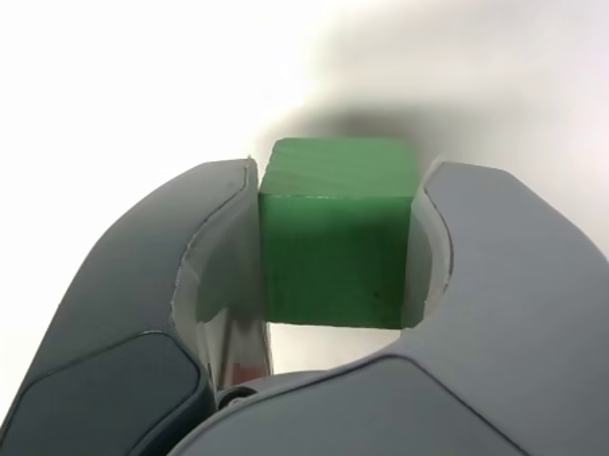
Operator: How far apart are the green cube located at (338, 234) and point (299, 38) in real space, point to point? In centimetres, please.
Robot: 12.5 cm
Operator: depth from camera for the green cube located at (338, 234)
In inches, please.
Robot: 4.7 in
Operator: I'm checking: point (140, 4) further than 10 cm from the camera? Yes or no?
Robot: Yes
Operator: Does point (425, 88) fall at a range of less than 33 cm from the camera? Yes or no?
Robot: Yes
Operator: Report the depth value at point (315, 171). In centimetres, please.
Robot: 12.8 cm
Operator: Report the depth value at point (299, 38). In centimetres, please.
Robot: 21.5 cm
